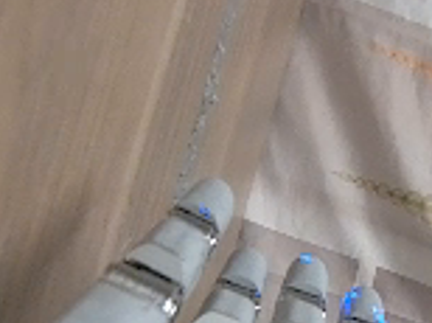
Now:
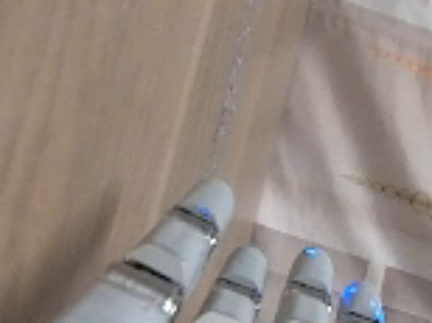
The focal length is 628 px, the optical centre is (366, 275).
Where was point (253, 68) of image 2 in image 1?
[240, 58]
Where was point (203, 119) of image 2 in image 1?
[179, 107]
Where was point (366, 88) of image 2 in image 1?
[360, 84]
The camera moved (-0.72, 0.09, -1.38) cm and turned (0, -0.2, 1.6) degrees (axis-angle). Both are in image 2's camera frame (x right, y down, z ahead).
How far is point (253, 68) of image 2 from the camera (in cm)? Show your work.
Same point in image 1: (240, 58)
Lens distortion: small, but non-square pixels can throw off triangulation
Depth by eye ≈ 38.0 cm
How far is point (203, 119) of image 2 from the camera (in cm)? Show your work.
Same point in image 1: (179, 107)
Lens distortion: small, but non-square pixels can throw off triangulation
Depth by eye ≈ 28.4 cm
